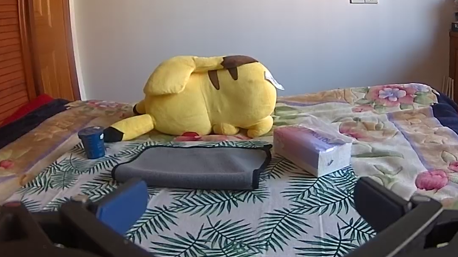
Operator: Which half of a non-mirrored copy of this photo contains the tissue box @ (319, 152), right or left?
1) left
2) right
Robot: 2
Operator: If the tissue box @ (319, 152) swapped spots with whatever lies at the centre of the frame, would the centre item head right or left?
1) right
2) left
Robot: 1
